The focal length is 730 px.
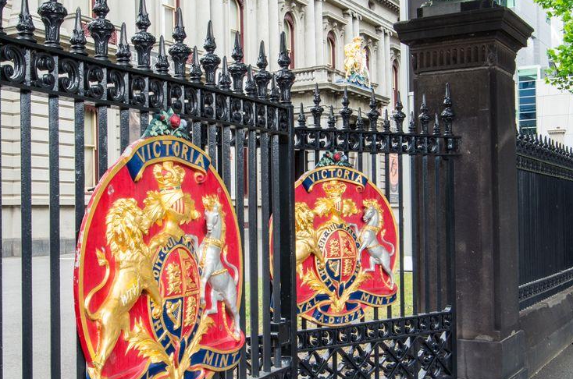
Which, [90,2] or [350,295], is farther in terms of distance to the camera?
[90,2]

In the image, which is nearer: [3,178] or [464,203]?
[464,203]

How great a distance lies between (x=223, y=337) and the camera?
3986 mm

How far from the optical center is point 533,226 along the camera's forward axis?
845 centimetres

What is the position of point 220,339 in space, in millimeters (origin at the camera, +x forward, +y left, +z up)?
(3956, 359, -818)

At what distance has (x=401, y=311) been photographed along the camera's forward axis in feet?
18.9

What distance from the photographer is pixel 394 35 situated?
47.3 meters

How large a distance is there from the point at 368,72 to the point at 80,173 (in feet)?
136

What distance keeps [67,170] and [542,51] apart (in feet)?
222

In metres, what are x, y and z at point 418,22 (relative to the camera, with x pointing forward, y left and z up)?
(6.50, -1.18, 1.49)

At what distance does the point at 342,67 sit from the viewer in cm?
4189

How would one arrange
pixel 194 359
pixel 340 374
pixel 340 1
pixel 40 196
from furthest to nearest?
pixel 340 1, pixel 40 196, pixel 340 374, pixel 194 359

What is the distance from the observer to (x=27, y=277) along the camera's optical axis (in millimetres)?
2821

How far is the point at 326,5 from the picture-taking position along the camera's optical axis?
133ft

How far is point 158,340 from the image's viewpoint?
134 inches

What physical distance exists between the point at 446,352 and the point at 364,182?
5.62ft

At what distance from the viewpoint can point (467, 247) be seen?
6.32 metres

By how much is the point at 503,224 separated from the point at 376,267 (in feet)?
4.64

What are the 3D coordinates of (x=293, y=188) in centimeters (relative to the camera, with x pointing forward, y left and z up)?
(479, -4, 1)

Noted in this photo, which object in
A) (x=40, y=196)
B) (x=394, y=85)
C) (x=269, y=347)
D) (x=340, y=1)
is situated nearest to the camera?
(x=269, y=347)

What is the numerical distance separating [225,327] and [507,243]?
11.1 feet

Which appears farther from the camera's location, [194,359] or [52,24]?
[194,359]

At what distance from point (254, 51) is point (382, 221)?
2844 cm
